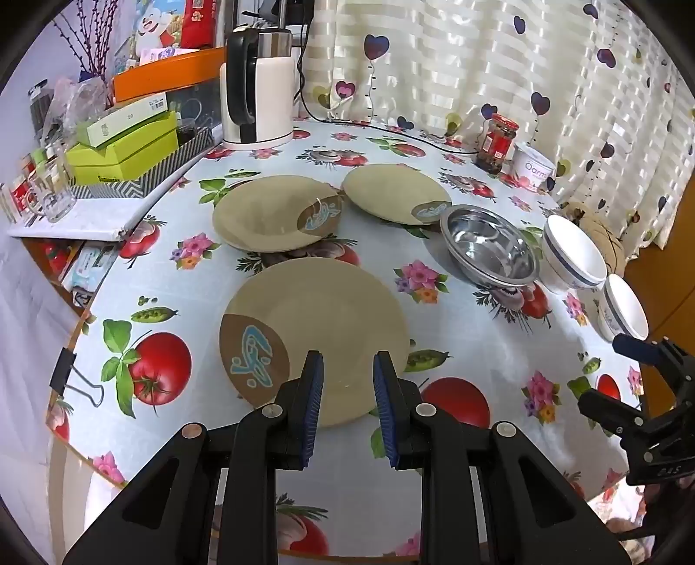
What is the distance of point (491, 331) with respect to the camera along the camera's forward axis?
23.3 cm

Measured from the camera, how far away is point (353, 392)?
18.1 centimetres

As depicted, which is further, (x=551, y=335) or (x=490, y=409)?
(x=551, y=335)

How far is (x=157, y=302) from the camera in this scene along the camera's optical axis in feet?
0.698

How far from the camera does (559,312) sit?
0.260 meters

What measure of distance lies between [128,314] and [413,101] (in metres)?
0.671

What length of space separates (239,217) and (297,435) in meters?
0.263

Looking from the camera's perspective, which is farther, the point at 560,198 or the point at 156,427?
the point at 560,198

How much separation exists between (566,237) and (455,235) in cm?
15.3

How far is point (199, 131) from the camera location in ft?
1.408

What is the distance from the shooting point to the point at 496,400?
0.190 meters

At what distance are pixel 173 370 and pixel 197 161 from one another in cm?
42.8

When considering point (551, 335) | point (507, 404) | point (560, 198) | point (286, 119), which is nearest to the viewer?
point (507, 404)

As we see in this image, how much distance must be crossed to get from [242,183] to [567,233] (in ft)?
1.487

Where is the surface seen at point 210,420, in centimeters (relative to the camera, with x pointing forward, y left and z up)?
(16.0, 9.8, -9.3)

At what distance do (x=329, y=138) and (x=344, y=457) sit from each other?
1.764 ft

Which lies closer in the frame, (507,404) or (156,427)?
(156,427)

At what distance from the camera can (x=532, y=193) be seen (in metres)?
0.481

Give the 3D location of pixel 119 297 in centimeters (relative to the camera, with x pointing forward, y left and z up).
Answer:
(20.8, 24.0, -0.6)

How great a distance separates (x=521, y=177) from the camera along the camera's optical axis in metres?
0.473

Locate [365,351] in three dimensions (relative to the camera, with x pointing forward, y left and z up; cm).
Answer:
(20.5, -1.6, -4.7)

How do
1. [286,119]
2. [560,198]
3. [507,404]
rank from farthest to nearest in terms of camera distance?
[560,198] > [286,119] > [507,404]

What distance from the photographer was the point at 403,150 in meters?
0.484
